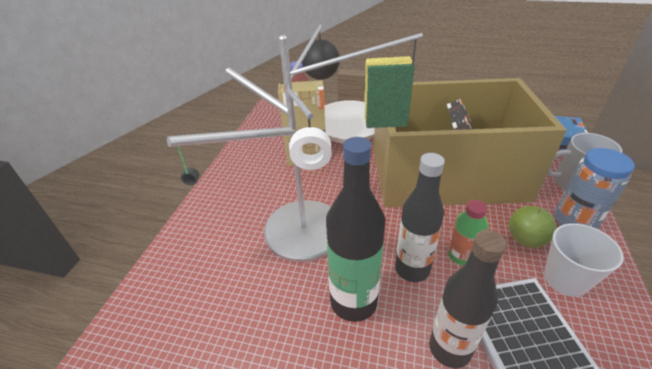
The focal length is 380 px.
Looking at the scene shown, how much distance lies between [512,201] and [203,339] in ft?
2.022

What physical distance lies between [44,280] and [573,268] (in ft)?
6.541

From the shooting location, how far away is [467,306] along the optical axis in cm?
42.8

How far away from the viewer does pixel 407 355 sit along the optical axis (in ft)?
1.754

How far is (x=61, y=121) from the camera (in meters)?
2.234

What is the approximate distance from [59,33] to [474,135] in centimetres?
233.7

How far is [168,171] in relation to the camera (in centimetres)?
225.5

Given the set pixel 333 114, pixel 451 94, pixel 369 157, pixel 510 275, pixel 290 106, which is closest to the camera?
pixel 369 157

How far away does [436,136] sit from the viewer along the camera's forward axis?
0.650m

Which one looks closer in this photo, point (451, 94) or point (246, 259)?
point (246, 259)

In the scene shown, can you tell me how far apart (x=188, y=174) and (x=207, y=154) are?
1955 millimetres

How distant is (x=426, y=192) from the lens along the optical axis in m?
0.515

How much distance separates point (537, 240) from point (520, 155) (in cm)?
15.2

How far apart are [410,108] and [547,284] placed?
0.428 m

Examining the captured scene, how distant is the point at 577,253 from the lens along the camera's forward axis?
2.028 ft

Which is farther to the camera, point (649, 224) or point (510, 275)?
point (649, 224)

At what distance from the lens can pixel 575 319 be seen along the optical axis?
566 mm

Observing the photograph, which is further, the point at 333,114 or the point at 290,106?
the point at 333,114

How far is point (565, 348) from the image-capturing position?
1.696 ft

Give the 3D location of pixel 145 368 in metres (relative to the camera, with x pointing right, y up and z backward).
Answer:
(-0.254, -0.260, -0.534)

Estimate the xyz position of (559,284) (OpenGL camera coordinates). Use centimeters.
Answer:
(36.3, -15.5, -58.9)

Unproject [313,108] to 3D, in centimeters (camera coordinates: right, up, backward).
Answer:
(-2.6, 15.7, -77.8)

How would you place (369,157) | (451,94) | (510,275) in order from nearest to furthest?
(369,157) → (510,275) → (451,94)
